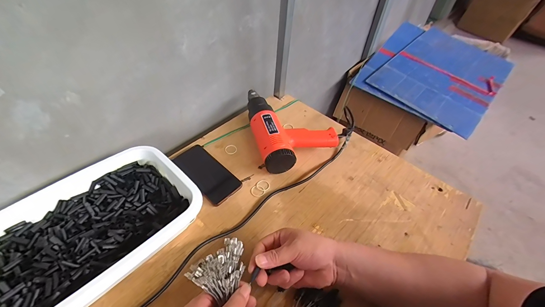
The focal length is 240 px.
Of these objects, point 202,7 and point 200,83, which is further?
point 200,83

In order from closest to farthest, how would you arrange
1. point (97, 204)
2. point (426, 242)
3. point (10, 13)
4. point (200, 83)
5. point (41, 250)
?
1. point (10, 13)
2. point (41, 250)
3. point (97, 204)
4. point (426, 242)
5. point (200, 83)

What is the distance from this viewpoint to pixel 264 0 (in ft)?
2.16

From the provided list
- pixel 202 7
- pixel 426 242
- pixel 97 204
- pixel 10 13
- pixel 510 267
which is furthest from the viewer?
pixel 510 267

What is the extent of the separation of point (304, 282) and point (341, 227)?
0.16 meters

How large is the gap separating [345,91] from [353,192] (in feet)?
3.03

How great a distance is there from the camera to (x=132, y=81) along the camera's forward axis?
498 millimetres

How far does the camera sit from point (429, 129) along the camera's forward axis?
1225 millimetres

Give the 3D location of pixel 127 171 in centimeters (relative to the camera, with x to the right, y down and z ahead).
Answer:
(-28.1, 3.4, 47.1)

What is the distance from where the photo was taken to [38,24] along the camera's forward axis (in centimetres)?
35.4

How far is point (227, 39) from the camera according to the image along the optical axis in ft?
2.07

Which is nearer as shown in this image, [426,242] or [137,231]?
[137,231]

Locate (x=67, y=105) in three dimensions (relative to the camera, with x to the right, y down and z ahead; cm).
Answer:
(-36.1, -8.5, 42.9)

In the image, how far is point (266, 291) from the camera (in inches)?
15.81

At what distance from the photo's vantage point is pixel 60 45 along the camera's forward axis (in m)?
0.38

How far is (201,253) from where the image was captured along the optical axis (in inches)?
17.31

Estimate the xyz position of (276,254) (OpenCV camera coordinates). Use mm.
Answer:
(6, 146, 354)

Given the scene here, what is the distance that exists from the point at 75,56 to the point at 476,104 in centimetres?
162.2

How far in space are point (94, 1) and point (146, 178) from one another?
1.009 ft

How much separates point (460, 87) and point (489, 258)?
0.88 m

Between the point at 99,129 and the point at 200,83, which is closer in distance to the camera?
the point at 99,129

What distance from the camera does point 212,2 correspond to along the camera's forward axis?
1.764 ft

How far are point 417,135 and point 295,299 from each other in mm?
1180
